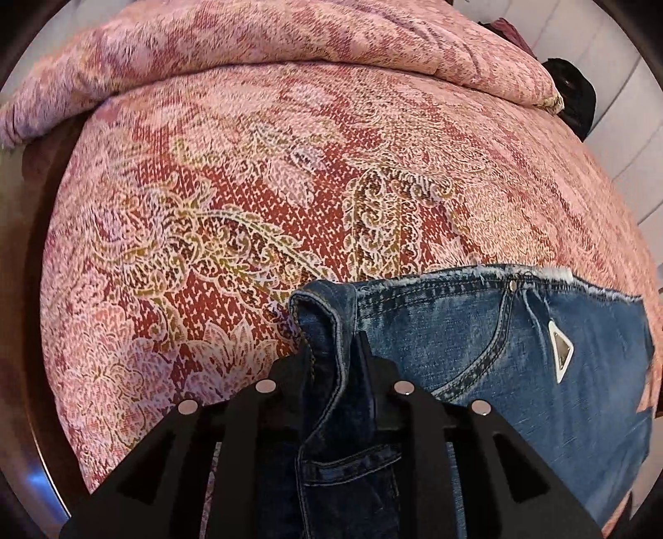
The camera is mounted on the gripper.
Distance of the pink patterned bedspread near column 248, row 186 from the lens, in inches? approx. 5.5in
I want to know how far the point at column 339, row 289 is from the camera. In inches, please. approx. 4.3in
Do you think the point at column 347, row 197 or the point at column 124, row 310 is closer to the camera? the point at column 124, row 310
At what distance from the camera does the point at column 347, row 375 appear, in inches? approx. 3.6in
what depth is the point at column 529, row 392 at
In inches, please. approx. 4.4in
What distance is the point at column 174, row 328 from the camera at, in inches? approx. 3.8in
